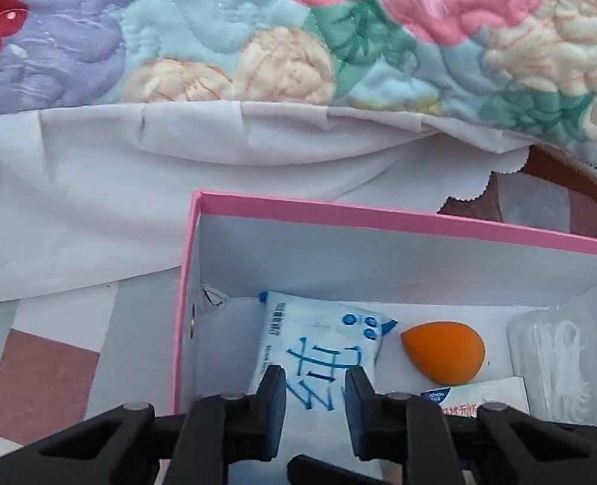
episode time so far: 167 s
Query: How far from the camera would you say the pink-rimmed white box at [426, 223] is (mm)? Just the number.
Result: 197
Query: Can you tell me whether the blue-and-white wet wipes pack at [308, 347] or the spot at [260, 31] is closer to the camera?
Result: spot at [260, 31]
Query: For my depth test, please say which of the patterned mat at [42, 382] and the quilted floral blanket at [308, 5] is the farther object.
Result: patterned mat
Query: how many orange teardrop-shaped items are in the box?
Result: just one
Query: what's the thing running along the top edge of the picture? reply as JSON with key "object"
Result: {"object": "quilted floral blanket"}
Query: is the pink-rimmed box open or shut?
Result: open
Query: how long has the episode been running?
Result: It has been running for 167 s.
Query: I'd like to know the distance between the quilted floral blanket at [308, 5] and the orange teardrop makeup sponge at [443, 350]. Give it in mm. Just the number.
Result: 207
